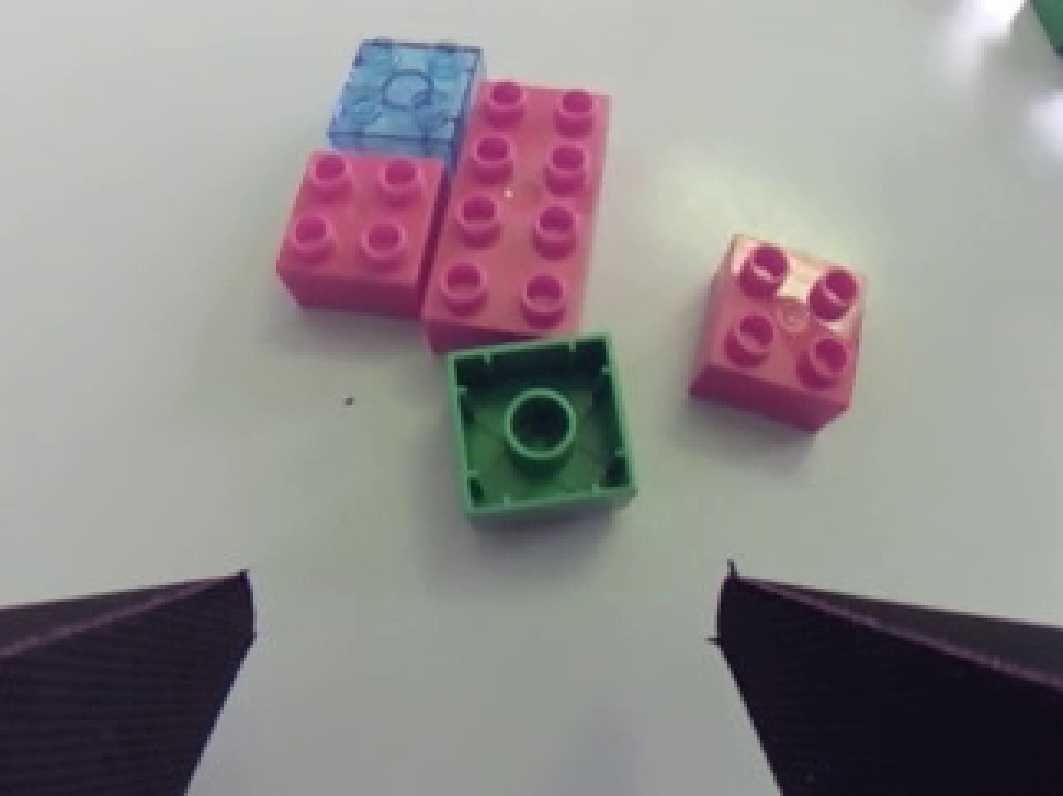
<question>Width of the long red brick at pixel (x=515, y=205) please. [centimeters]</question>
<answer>Approx. 3.0cm</answer>
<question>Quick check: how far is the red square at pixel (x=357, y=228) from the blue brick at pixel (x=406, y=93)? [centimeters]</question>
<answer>Approx. 3.9cm</answer>
